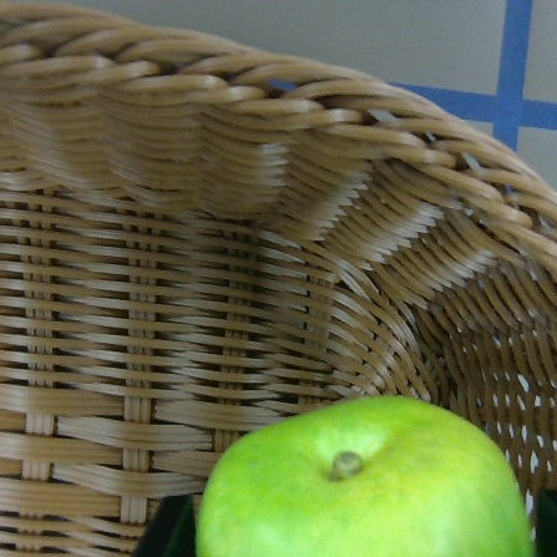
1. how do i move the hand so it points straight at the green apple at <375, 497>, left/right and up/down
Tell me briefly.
The move is 0.1 cm right and 1.8 cm up.
